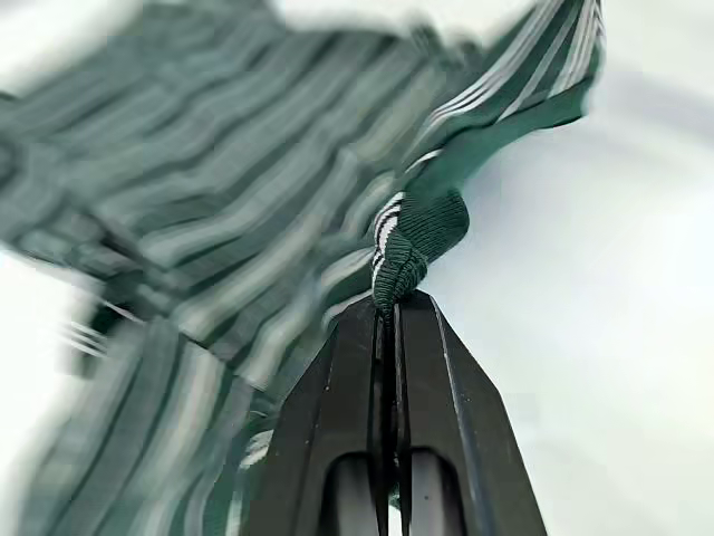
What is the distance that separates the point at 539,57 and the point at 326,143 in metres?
0.130

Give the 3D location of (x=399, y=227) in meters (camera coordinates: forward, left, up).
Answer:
(0.092, -0.009, 0.016)

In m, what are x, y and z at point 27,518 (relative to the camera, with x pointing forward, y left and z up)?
(0.158, 0.166, -0.113)

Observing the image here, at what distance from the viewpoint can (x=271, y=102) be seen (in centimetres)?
23.5

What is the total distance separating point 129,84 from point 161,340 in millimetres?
216

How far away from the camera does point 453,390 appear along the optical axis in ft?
0.196

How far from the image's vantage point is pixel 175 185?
224 millimetres

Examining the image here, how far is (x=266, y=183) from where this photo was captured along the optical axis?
226mm

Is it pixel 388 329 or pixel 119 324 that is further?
pixel 119 324

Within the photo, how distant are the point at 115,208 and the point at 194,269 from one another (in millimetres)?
72

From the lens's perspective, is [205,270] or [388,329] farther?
[205,270]

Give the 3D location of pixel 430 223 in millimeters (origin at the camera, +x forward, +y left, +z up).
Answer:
(95, -17, 18)

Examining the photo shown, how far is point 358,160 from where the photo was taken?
0.687 feet

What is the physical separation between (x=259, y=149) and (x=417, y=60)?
4.94 inches

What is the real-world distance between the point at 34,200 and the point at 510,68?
297 millimetres

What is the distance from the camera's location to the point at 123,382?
0.181 m

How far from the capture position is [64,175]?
23.1cm

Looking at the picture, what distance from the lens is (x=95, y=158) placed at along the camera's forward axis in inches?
9.29

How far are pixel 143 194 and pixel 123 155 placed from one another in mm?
42

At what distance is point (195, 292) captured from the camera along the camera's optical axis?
0.654 feet
